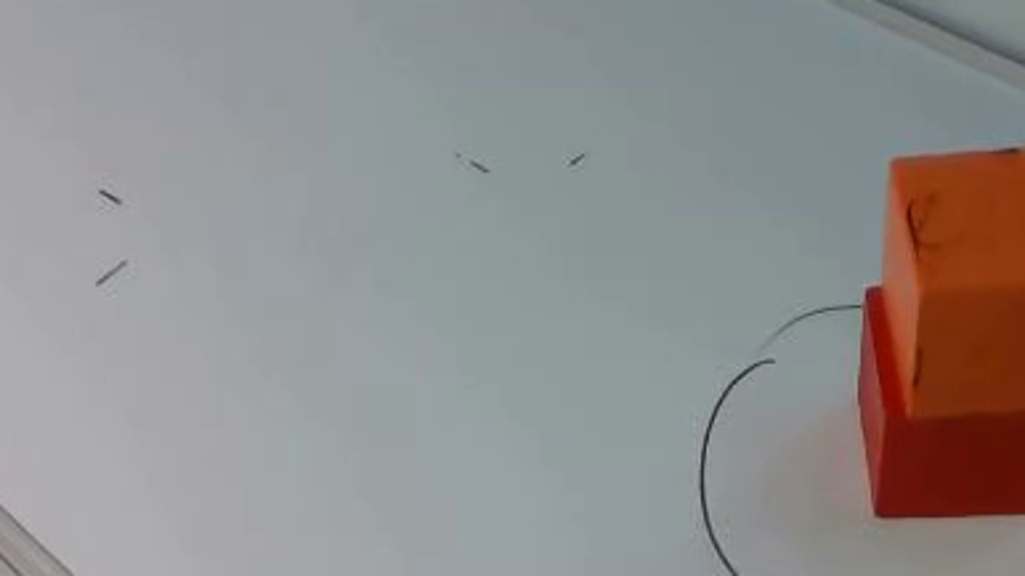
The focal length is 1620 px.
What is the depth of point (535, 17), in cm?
66.7
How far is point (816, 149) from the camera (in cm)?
60.3
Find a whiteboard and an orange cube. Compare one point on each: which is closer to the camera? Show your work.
Whiteboard: pixel (325, 213), depth ≈ 59.3 cm
Orange cube: pixel (997, 264), depth ≈ 41.6 cm
Comparison: 41.6 < 59.3
Closer: orange cube
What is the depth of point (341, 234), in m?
0.585
